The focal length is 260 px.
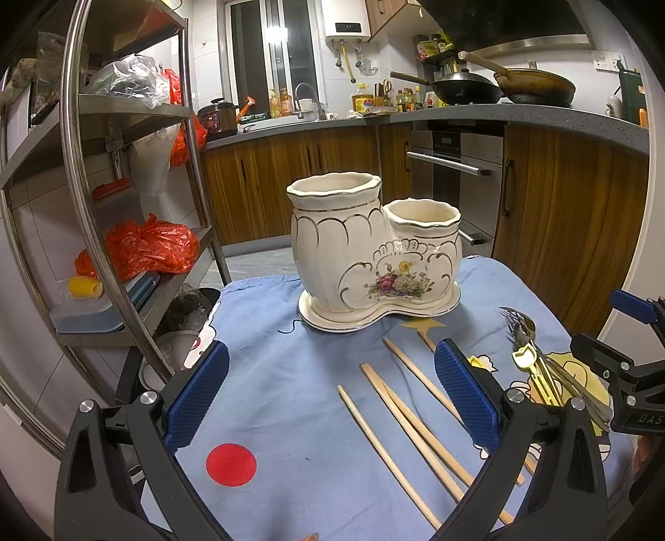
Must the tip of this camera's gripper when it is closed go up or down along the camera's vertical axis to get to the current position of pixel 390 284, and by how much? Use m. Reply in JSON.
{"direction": "up", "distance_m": 0.024}

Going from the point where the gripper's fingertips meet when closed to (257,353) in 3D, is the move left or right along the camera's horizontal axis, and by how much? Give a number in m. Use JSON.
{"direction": "left", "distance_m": 0.072}

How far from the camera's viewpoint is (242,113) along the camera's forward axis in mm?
1700

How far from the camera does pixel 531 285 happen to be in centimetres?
48.0

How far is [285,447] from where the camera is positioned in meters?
0.159

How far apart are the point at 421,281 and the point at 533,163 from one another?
47.4 centimetres

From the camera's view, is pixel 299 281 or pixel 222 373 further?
pixel 299 281

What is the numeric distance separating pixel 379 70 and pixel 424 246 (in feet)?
6.932

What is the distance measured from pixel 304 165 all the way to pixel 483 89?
107.5 centimetres

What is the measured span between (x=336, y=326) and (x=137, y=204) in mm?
791

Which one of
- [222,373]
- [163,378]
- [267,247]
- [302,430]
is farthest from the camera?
[267,247]

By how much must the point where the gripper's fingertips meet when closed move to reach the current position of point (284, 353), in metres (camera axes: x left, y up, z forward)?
(0.044, -0.044, 0.112)

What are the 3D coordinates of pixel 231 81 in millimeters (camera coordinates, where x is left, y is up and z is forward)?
(820, 1600, 1581)

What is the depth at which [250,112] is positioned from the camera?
174.8cm

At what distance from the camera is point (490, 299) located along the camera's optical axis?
0.919ft

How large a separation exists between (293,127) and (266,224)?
63.1cm

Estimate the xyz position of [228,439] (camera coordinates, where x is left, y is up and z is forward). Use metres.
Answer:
(0.081, -0.132, 0.161)

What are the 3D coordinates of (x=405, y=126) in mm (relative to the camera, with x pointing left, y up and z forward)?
(-347, 674, 1002)

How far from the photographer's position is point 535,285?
0.465 meters

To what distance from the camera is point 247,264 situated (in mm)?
1547

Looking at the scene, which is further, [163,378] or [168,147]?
[168,147]

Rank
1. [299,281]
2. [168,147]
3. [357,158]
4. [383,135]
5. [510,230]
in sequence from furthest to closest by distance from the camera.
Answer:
[357,158] > [383,135] > [168,147] > [510,230] > [299,281]

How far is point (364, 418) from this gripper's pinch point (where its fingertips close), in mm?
95

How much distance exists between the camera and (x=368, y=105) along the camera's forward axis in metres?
1.587

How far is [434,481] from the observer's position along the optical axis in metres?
0.121

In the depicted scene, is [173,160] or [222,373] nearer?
[222,373]

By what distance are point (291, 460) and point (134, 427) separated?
0.139m
